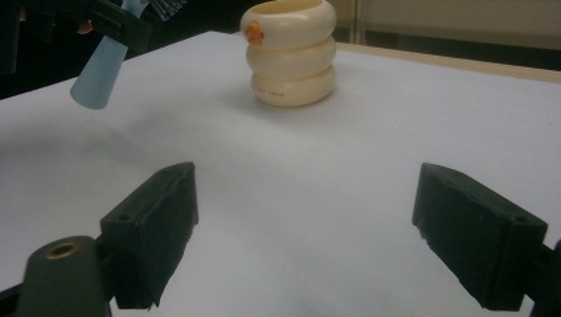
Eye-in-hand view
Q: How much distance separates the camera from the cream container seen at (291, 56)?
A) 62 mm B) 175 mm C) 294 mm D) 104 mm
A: C
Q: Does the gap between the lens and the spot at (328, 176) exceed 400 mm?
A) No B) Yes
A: A
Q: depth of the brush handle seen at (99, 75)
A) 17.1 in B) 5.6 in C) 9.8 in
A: C
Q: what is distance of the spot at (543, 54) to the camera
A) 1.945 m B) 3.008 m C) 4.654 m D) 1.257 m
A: D
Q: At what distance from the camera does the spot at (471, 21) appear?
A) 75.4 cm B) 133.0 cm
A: B
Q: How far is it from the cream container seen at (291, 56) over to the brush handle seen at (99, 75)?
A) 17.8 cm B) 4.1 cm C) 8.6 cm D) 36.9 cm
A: A
